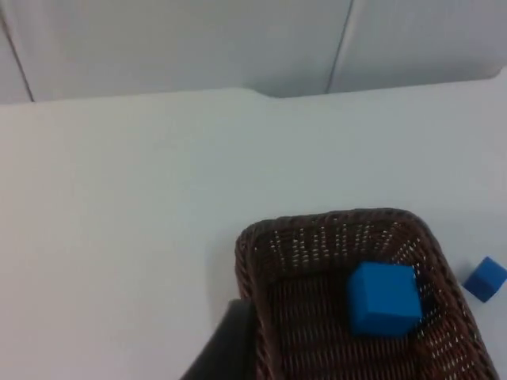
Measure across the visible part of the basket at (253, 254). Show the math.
Real size ≈ 20.1 cm
Edges: (241, 294), (462, 294)
Apparent size = 462 − 241 = 221 px
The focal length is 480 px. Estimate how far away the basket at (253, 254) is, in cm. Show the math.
Distance from the camera = focal length × real size ÷ apparent size = 480 × 20.1 ÷ 221 = 43.7 cm
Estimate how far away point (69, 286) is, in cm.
48.8
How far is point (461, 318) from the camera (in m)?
0.433
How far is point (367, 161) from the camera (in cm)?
62.7
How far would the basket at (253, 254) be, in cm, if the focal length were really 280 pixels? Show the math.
Distance from the camera = focal length × real size ÷ apparent size = 280 × 20.1 ÷ 221 = 25.5 cm
